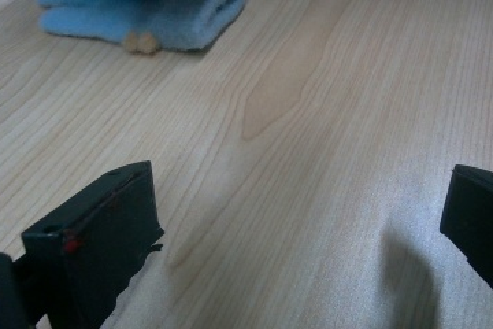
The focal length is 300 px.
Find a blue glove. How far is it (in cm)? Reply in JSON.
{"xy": [152, 21], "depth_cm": 15.2}
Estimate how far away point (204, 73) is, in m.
0.152
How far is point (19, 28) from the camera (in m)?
0.174
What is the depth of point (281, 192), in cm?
11.7
